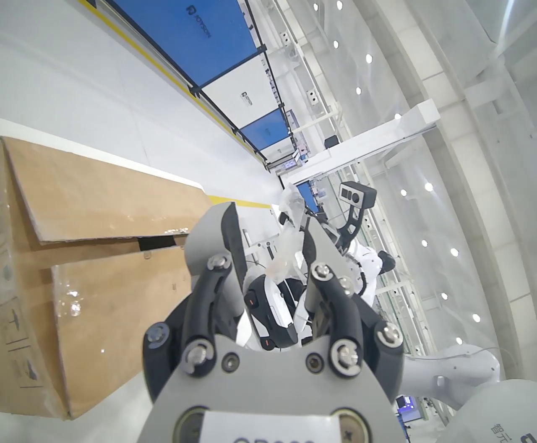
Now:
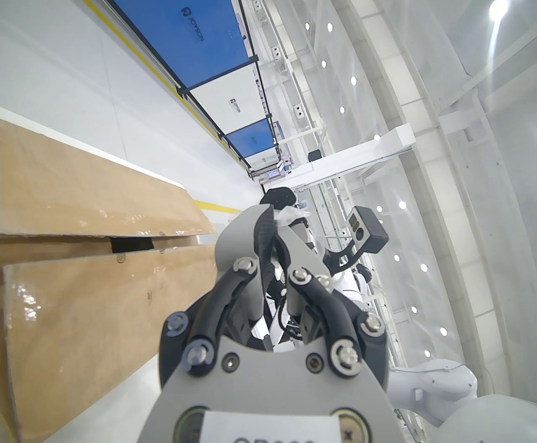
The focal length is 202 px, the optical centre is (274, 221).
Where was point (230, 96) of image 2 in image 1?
[241, 90]
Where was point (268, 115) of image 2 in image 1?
[281, 104]
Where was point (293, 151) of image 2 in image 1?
[309, 139]
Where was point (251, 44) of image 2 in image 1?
[258, 34]
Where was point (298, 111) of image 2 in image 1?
[312, 97]
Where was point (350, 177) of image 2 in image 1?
[371, 161]
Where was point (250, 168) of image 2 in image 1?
[266, 160]
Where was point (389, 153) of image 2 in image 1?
[411, 132]
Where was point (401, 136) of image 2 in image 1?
[423, 113]
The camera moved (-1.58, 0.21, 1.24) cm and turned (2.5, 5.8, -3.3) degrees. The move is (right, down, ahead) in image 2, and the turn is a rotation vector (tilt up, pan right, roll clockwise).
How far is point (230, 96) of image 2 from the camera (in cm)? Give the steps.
Match in image 1: (241, 90)
Lens distortion: small
With the camera's turn undone = (241, 90) rotated by (-2.5, -5.8, 3.3) degrees = (228, 98)
Disparity in x = 228 - 230 = -2 px, too small to triangulate
Depth by eye: about 292.8 cm
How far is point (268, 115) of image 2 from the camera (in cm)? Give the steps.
Match in image 1: (281, 104)
Lens distortion: small
With the camera's turn undone = (281, 104) rotated by (-2.5, -5.8, 3.3) degrees = (267, 115)
Disparity in x = 267 - 268 = -1 px, too small to triangulate
Depth by eye: about 367.1 cm
